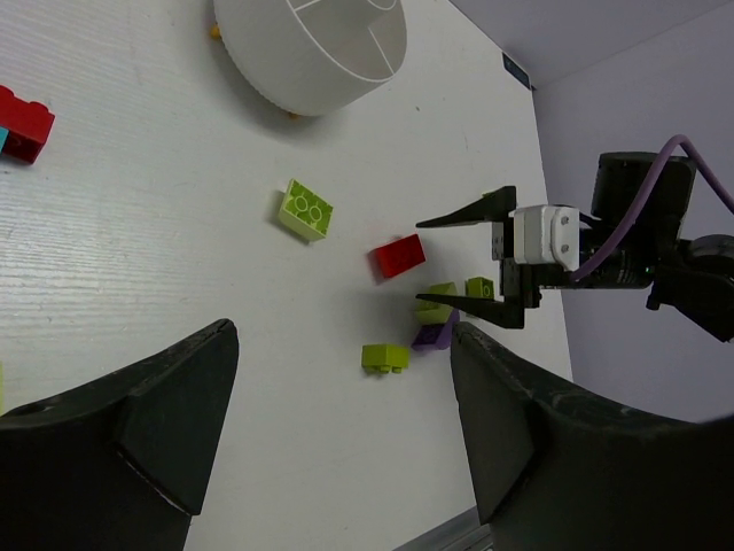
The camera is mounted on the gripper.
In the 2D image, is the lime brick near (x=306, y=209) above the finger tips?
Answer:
Yep.
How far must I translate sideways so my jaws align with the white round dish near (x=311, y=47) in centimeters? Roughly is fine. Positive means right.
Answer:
-3
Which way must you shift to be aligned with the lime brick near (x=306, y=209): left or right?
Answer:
left
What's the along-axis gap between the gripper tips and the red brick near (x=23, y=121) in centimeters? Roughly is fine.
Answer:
13
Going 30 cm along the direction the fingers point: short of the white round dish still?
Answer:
Nope.
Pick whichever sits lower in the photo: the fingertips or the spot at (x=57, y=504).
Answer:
The spot at (x=57, y=504).
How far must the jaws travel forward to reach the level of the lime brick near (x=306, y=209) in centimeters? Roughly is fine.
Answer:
20
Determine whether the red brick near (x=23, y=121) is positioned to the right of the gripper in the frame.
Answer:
Nope.
